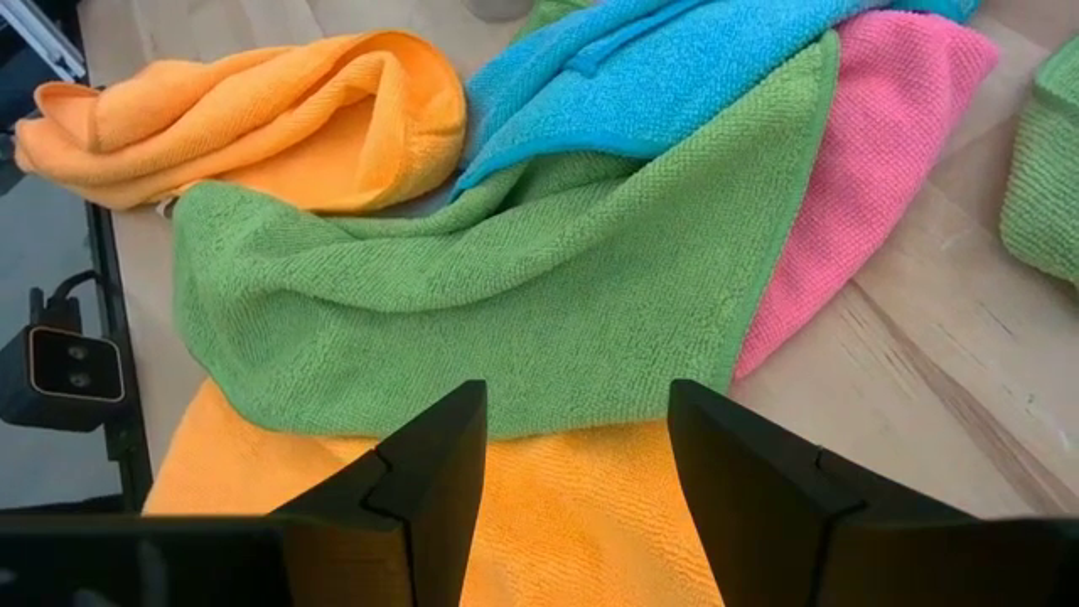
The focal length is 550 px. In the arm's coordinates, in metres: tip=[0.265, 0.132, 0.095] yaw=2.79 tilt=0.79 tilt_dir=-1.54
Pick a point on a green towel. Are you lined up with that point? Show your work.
Green towel: pixel (570, 287)
Going straight down, the gripper lands at: (662, 449)
Error right in the picture: about -0.029 m
Error up in the picture: about 0.062 m
Picture right, in the arm's axes = (cos(yaw), sin(yaw)) = (cos(2.79), sin(2.79)) = (-0.939, 0.344)
Picture up, in the arm's axes = (-sin(yaw), cos(yaw)) = (-0.344, -0.939)
Move = error right * picture right + error up * picture up = -0.029 * (-0.939, 0.344) + 0.062 * (-0.344, -0.939) = (0.006, -0.068) m
New position = tip + move = (0.265, 0.132) + (0.006, -0.068) = (0.271, 0.064) m
Length of the move = sqrt(0.006^2 + (-0.068)^2) = 0.068 m
Lined up (within 0.02 m)? 0.068 >= 0.02, so no
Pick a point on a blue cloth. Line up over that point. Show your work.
Blue cloth: pixel (612, 83)
Going straight down, the gripper lands at: (662, 449)
Error right in the picture: about -0.002 m
Error up in the picture: about 0.129 m
Picture right, in the arm's axes = (cos(yaw), sin(yaw)) = (cos(2.79), sin(2.79)) = (-0.939, 0.344)
Picture up, in the arm's axes = (-sin(yaw), cos(yaw)) = (-0.344, -0.939)
Move = error right * picture right + error up * picture up = -0.002 * (-0.939, 0.344) + 0.129 * (-0.344, -0.939) = (-0.042, -0.122) m
New position = tip + move = (0.265, 0.132) + (-0.042, -0.122) = (0.223, 0.010) m
Length of the move = sqrt((-0.042)^2 + (-0.122)^2) = 0.129 m
Lined up to begin with (within 0.02 m)? 0.129 >= 0.02, so no
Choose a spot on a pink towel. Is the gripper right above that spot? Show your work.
Pink towel: pixel (919, 59)
Going straight down, the gripper lands at: (662, 449)
Error right in the picture: about 0.102 m
Error up in the picture: about 0.124 m
Picture right, in the arm's axes = (cos(yaw), sin(yaw)) = (cos(2.79), sin(2.79)) = (-0.939, 0.344)
Picture up, in the arm's axes = (-sin(yaw), cos(yaw)) = (-0.344, -0.939)
Move = error right * picture right + error up * picture up = 0.102 * (-0.939, 0.344) + 0.124 * (-0.344, -0.939) = (-0.138, -0.081) m
New position = tip + move = (0.265, 0.132) + (-0.138, -0.081) = (0.127, 0.051) m
Length of the move = sqrt((-0.138)^2 + (-0.081)^2) = 0.160 m
Lined up (within 0.02 m)? 0.160 >= 0.02, so no
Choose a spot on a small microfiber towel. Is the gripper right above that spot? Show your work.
Small microfiber towel: pixel (321, 123)
Going straight down, the gripper lands at: (662, 449)
Error right in the picture: about -0.171 m
Error up in the picture: about 0.180 m
Picture right, in the arm's axes = (cos(yaw), sin(yaw)) = (cos(2.79), sin(2.79)) = (-0.939, 0.344)
Picture up, in the arm's axes = (-sin(yaw), cos(yaw)) = (-0.344, -0.939)
Move = error right * picture right + error up * picture up = -0.171 * (-0.939, 0.344) + 0.180 * (-0.344, -0.939) = (0.099, -0.228) m
New position = tip + move = (0.265, 0.132) + (0.099, -0.228) = (0.364, -0.096) m
Length of the move = sqrt(0.099^2 + (-0.228)^2) = 0.249 m
Lined up (within 0.02 m)? 0.249 >= 0.02, so no
